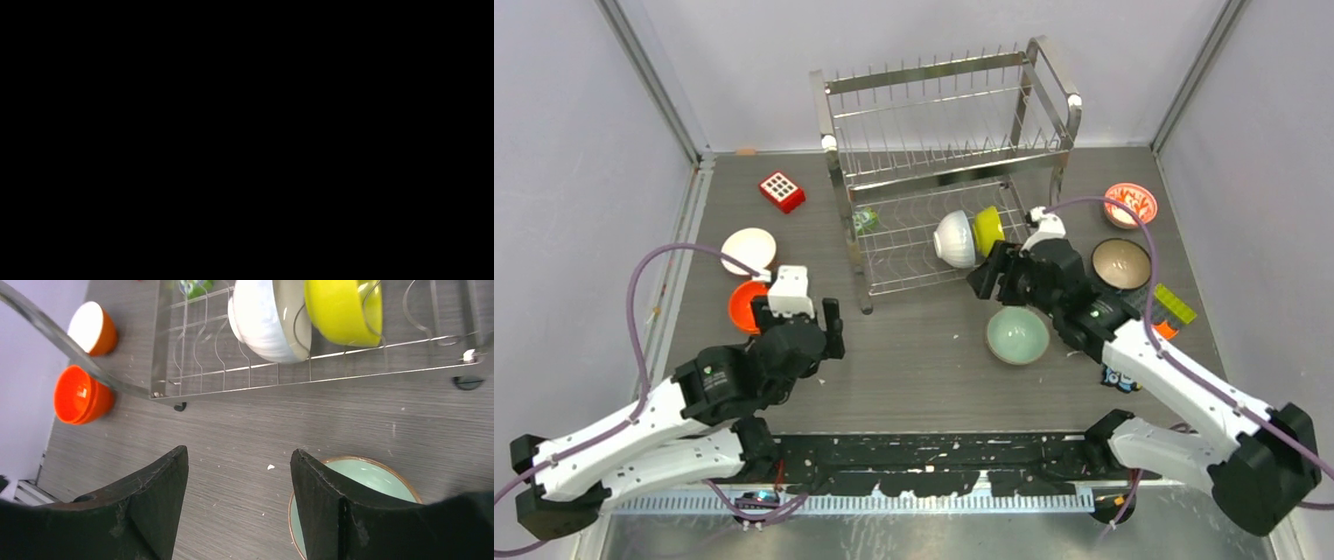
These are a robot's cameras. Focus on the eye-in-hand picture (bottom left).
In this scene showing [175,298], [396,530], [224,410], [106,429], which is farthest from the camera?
[106,429]

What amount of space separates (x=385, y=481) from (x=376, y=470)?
12 millimetres

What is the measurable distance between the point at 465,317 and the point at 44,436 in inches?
34.27

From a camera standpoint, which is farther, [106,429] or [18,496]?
[18,496]

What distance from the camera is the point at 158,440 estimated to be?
1.450 feet

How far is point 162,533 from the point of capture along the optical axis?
0.10 m

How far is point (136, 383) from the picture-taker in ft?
1.62

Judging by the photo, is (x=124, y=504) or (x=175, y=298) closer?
(x=124, y=504)

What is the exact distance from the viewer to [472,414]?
9.76 inches

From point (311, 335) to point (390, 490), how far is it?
21.1cm

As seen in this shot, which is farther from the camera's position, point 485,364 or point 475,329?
point 475,329

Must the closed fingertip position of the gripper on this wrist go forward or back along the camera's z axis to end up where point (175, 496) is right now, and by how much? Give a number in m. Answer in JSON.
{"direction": "back", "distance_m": 0.029}

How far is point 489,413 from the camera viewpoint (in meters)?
0.24

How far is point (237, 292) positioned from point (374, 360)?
178mm

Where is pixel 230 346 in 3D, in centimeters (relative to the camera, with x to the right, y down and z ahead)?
(-2.0, -12.1, 39.8)

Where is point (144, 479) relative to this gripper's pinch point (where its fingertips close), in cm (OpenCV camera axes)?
(-3.4, 0.3, -5.6)

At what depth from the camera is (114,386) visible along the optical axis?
31.5cm

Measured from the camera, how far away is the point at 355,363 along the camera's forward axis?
0.31m

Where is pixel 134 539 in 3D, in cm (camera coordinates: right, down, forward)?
(-3.4, 3.6, 7.6)

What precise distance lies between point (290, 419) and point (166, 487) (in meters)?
0.25

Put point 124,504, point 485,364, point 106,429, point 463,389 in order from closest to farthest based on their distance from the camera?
point 124,504 < point 485,364 < point 463,389 < point 106,429

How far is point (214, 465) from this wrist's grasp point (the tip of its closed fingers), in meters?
0.24

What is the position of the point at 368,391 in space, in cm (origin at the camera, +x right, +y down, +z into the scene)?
(14.7, -3.7, 29.6)

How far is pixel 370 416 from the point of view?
0.29 m

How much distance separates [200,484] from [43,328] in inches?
10.62

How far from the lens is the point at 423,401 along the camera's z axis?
26.9 centimetres

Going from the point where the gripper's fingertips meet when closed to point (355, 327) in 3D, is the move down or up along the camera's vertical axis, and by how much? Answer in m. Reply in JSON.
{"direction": "up", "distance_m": 0.097}
